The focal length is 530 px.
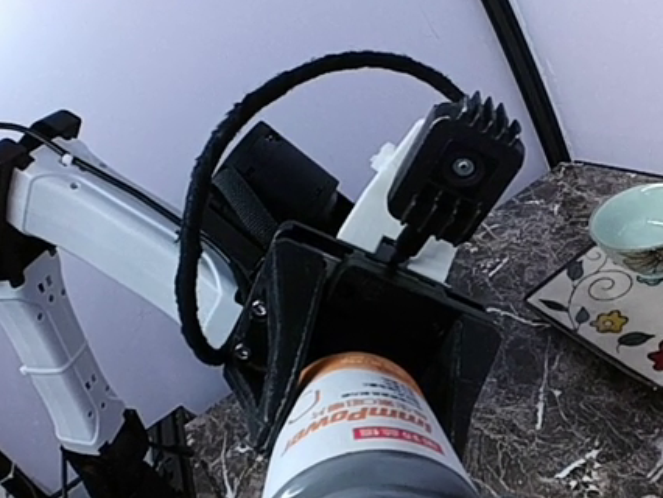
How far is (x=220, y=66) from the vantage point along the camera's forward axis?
0.662 m

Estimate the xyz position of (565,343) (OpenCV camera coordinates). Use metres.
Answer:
(0.221, 0.088, 0.466)

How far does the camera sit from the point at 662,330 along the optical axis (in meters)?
0.398

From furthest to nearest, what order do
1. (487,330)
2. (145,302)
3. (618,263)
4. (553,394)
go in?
(145,302) > (618,263) > (553,394) > (487,330)

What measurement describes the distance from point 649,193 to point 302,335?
0.466m

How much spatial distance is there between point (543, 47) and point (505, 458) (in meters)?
0.617

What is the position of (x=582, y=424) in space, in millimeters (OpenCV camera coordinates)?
(200, 139, 378)

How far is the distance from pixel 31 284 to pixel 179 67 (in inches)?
14.66

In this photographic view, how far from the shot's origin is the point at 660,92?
570 millimetres

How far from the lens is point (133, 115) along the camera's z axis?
2.099 feet

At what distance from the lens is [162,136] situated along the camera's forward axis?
2.159ft

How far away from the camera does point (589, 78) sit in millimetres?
683

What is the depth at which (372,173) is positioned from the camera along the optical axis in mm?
756

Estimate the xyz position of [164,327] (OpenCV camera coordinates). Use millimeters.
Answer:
(-236, 107, 720)

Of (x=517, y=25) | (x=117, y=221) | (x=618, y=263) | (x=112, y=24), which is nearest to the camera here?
(x=117, y=221)

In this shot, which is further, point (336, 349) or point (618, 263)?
point (618, 263)

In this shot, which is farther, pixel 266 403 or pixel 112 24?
pixel 112 24

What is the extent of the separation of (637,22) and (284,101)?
469 mm

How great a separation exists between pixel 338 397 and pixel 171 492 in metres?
0.497

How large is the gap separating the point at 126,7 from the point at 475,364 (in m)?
0.631

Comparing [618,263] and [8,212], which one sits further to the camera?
[618,263]

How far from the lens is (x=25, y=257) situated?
37.0 centimetres

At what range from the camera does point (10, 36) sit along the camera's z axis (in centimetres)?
56.3
